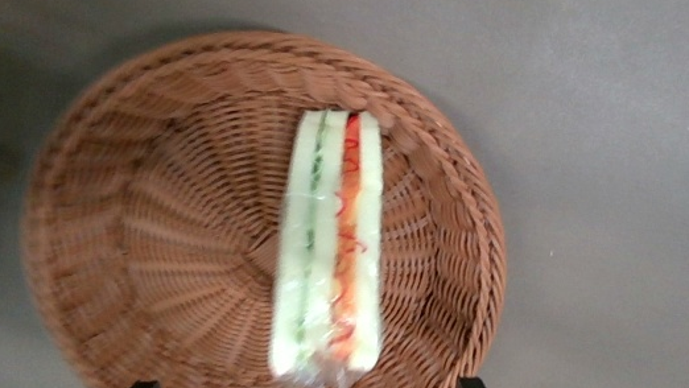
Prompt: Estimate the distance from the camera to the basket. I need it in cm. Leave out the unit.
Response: 34.8

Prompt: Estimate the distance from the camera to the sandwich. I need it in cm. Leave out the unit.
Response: 25.9

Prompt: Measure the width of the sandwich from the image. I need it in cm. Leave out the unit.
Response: 5.1

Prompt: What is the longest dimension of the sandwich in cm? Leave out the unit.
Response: 15.0

